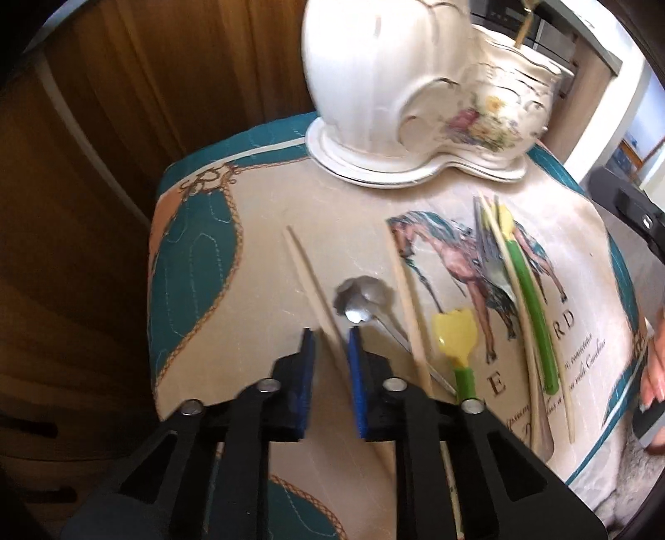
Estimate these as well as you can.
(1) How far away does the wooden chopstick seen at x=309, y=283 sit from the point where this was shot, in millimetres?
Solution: 142 millimetres or so.
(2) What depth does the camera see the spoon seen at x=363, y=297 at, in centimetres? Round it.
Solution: Somewhere near 14 centimetres.
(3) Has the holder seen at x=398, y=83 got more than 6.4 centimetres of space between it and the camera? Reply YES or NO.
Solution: YES.
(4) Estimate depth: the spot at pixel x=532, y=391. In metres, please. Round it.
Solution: About 0.11 metres.
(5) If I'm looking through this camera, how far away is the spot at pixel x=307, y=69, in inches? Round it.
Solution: The depth is 4 inches.
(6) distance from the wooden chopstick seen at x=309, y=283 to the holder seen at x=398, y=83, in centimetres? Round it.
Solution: About 11 centimetres.
